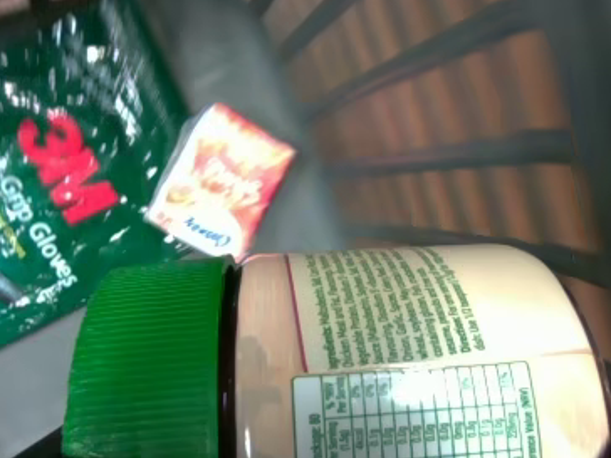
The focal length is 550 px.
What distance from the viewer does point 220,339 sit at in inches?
3.14

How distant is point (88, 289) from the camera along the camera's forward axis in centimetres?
31.1

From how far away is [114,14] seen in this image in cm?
29.7

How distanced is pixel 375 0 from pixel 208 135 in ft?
0.406

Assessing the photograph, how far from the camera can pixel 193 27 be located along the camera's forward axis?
30.7cm

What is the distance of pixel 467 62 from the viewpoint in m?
0.176

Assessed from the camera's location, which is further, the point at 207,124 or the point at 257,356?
the point at 207,124

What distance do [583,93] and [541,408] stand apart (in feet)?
0.334

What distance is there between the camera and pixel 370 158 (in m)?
0.278

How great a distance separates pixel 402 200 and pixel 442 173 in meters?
0.045

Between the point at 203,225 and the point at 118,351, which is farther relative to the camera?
the point at 203,225

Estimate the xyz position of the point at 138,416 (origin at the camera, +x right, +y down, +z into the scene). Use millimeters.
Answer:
(-22, 25, 73)

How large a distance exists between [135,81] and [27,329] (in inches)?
5.80

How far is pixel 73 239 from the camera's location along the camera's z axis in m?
0.305

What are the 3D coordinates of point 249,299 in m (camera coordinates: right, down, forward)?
(-0.008, 0.010, 0.082)

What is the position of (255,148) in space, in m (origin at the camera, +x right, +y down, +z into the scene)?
(-0.026, -0.044, 0.305)

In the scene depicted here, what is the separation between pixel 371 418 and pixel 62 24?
0.951 ft

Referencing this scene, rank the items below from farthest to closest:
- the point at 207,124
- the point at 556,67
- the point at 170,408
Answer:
the point at 207,124 → the point at 556,67 → the point at 170,408

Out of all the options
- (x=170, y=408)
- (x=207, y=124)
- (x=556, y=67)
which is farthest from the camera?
(x=207, y=124)

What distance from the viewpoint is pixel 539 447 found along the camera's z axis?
0.224ft

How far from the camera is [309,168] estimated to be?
0.335 m

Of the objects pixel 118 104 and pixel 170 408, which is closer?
pixel 170 408

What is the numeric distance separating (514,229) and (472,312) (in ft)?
0.413
